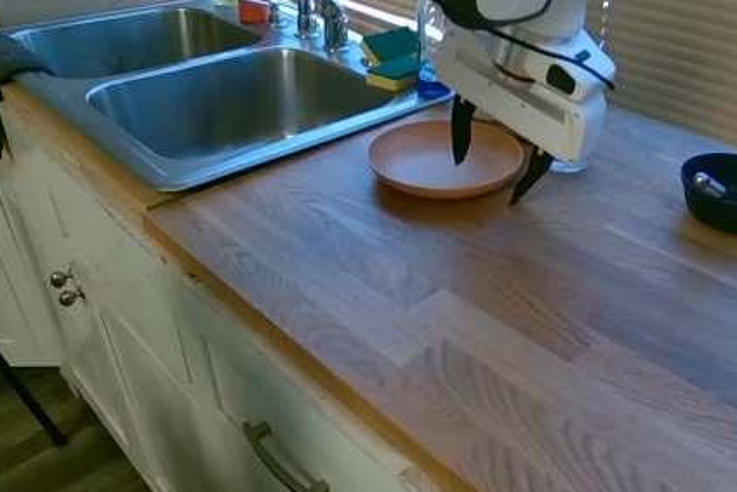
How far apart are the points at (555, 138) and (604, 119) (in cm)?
5.1
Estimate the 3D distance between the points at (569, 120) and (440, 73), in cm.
16.4
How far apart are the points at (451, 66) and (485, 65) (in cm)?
4.6
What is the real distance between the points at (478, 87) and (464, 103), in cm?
3.8
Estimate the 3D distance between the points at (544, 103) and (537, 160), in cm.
7.0
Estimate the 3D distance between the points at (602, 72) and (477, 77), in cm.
13.7
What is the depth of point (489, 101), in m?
0.72
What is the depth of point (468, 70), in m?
0.72
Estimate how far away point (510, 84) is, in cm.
69.7
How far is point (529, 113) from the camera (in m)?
0.69
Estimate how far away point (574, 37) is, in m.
0.64
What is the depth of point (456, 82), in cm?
74.1
